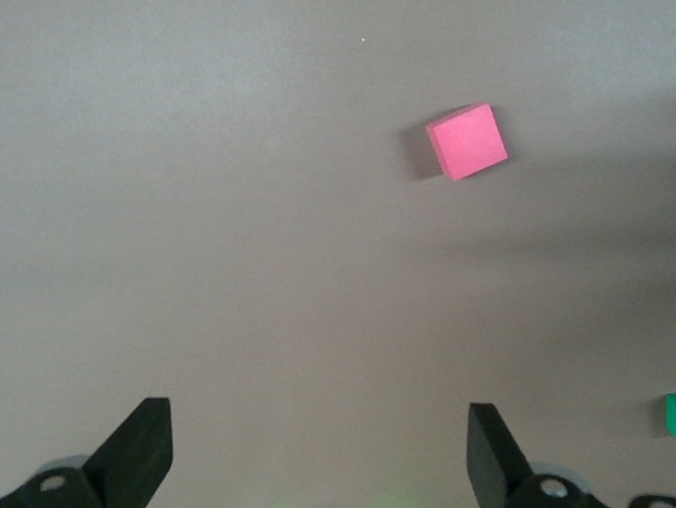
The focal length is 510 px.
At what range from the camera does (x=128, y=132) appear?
0.57 meters

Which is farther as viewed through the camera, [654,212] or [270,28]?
[654,212]

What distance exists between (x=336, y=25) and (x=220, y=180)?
21.4 cm

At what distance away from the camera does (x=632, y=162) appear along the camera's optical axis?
0.56 metres

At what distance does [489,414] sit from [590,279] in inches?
20.67

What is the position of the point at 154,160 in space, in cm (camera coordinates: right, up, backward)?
(-21.0, 10.7, -58.0)

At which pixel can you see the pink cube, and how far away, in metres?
(465,141), 0.500 metres

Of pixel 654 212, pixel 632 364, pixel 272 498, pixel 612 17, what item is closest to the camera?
pixel 612 17

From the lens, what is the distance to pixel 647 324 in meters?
0.61

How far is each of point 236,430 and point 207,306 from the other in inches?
6.92

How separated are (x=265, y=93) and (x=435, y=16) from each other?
0.658ft

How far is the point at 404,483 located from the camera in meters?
0.68

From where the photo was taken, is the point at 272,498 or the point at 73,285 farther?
the point at 272,498

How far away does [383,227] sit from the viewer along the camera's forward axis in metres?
0.59

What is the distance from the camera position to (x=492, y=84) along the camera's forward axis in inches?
21.22

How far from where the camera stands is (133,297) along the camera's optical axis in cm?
62.8

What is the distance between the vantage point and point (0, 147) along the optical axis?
584mm

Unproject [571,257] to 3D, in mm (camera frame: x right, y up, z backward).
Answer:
(276, -4, -588)
